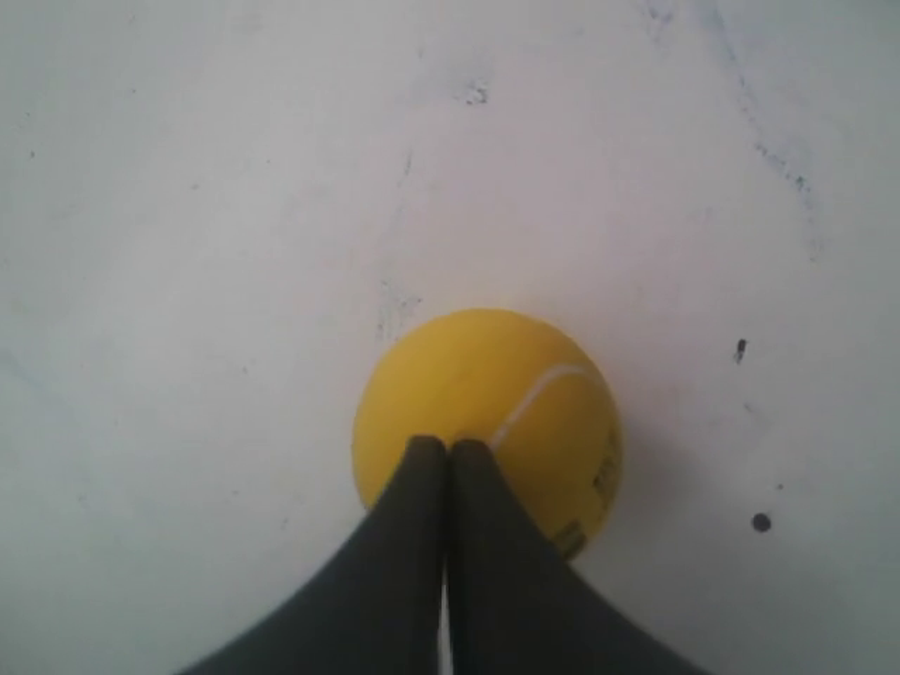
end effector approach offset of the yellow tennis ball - 1.8 cm
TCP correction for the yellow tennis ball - right 0.9 cm / up 1.3 cm
